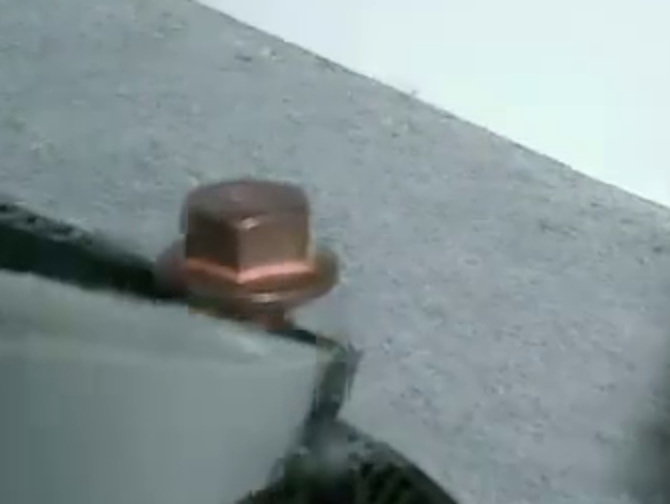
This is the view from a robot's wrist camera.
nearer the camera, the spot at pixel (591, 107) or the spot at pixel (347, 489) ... The spot at pixel (347, 489).
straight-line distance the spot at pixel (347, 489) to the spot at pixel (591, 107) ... 35.9 centimetres.
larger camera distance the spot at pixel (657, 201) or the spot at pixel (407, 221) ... The spot at pixel (657, 201).
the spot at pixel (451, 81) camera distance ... 46.1 centimetres.
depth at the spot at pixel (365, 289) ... 32.8 centimetres.
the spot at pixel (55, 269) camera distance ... 10.3 centimetres.
